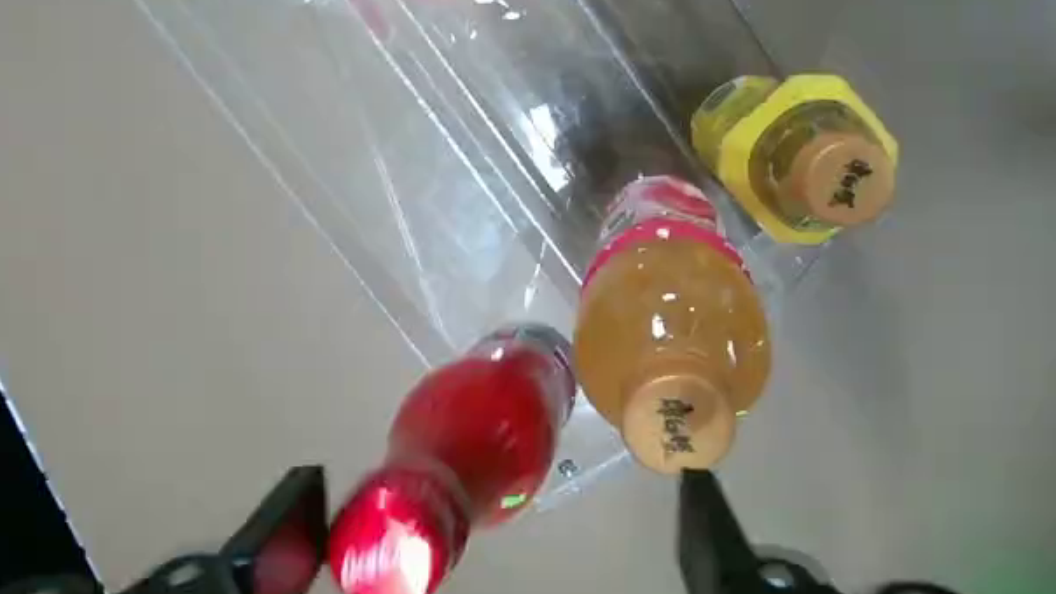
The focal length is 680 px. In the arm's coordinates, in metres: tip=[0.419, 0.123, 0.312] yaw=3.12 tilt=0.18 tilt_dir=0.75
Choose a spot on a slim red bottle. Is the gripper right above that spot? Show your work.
Slim red bottle: pixel (476, 427)
Where the gripper would land: (523, 441)
Gap right in the picture ≈ -0.011 m
Gap up in the picture ≈ 0.005 m
Picture right, in the arm's axes = (cos(yaw), sin(yaw)) = (cos(3.12), sin(3.12)) = (-1.000, 0.022)
Picture up, in the arm's axes = (-sin(yaw), cos(yaw)) = (-0.022, -1.000)
Move = gap right * picture right + gap up * picture up = -0.011 * (-1.000, 0.022) + 0.005 * (-0.022, -1.000) = (0.011, -0.005) m
New position = tip + move = (0.419, 0.123) + (0.011, -0.005) = (0.430, 0.118) m
Distance to move = sqrt(0.011^2 + (-0.005)^2) = 0.012 m
Lined up (within 0.02 m)? 0.012 < 0.02, so yes
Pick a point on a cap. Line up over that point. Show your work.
Cap: pixel (402, 528)
Where the gripper would land: (523, 441)
Gap right in the picture ≈ -0.013 m
Gap up in the picture ≈ 0.009 m, ignoring height (the point only appears below the landing spot because of the viewpoint)
Picture right, in the arm's axes = (cos(yaw), sin(yaw)) = (cos(3.12), sin(3.12)) = (-1.000, 0.022)
Picture up, in the arm's axes = (-sin(yaw), cos(yaw)) = (-0.022, -1.000)
Move = gap right * picture right + gap up * picture up = -0.013 * (-1.000, 0.022) + 0.009 * (-0.022, -1.000) = (0.013, -0.009) m
New position = tip + move = (0.419, 0.123) + (0.013, -0.009) = (0.432, 0.114) m
Distance to move = sqrt(0.013^2 + (-0.009)^2) = 0.016 m
Lined up to begin with (within 0.02 m)? 0.016 < 0.02, so yes
